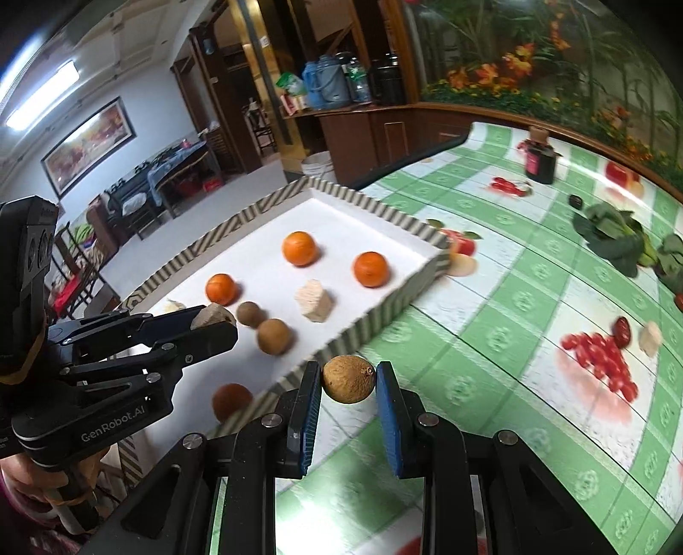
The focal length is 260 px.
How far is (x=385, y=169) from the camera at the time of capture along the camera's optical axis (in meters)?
0.385

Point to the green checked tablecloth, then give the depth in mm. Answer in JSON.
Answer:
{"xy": [490, 341], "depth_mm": 174}

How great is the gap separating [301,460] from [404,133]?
4.951ft

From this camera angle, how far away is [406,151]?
1265mm

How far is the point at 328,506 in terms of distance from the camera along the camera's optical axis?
12.5cm

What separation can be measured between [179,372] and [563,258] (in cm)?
33.7

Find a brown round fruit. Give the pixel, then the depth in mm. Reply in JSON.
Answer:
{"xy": [348, 379], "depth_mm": 112}

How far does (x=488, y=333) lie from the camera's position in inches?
7.05

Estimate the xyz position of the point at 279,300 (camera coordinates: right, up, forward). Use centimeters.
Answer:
(-6.0, 0.3, 24.0)

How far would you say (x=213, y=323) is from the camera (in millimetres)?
143

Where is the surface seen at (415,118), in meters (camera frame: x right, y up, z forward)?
(0.372, 0.972, 1.090)

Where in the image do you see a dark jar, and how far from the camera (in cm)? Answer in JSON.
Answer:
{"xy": [540, 160], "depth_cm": 28.2}

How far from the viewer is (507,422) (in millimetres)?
134

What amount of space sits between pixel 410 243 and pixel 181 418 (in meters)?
0.264

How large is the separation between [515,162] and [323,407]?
523mm

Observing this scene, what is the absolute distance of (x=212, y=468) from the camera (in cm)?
6.2

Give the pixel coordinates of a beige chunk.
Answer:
(651,339)

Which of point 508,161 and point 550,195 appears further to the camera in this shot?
point 508,161

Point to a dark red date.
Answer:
(622, 328)

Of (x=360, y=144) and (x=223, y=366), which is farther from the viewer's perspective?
(x=360, y=144)

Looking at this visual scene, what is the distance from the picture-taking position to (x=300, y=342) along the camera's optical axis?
0.207 metres

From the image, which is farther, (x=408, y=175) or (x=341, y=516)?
(x=408, y=175)
